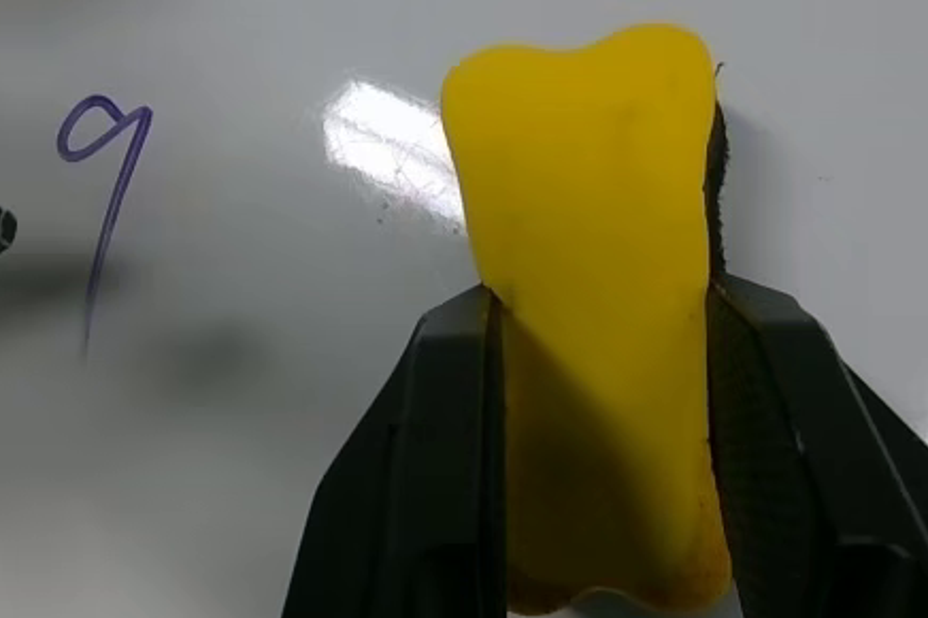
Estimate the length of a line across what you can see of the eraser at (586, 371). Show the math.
Physical size ≈ 6.4 cm
Edges: (576, 50), (594, 586)
Size in the image = √((594 − 576)² + (586 − 50)²) = 536 px
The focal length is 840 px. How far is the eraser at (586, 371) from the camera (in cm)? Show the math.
Distance = focal length × physical size ÷ size in the image = 840 × 6.4 ÷ 536 = 10.0 cm
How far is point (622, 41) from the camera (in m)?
0.107
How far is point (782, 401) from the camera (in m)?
0.071
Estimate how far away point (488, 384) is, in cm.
7.7
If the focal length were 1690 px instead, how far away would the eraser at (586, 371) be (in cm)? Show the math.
Distance = focal length × physical size ÷ size in the image = 1690 × 6.4 ÷ 536 = 20.2 cm
